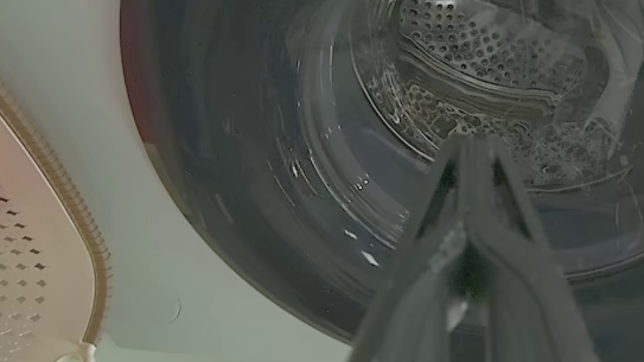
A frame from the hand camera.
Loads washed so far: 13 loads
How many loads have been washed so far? 13 loads have been washed so far.
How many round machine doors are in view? There is one round door.
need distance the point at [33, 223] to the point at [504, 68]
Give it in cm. 35.8 cm
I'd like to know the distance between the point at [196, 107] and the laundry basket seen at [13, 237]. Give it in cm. 18.9 cm
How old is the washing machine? Can't tell from the photo
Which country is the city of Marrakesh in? Morocco
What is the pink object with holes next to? The washing machine
